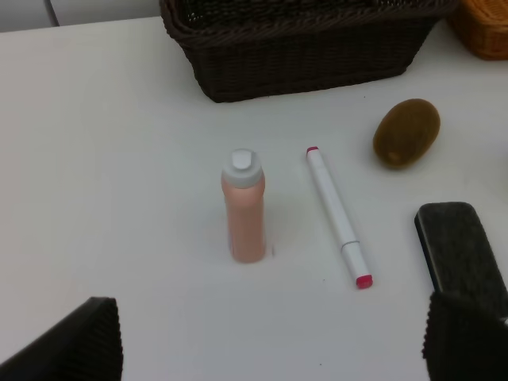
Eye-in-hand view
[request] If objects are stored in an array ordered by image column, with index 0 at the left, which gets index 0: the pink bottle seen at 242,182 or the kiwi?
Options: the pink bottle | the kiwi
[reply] the pink bottle
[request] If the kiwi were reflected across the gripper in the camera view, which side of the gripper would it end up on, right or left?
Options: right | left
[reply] left
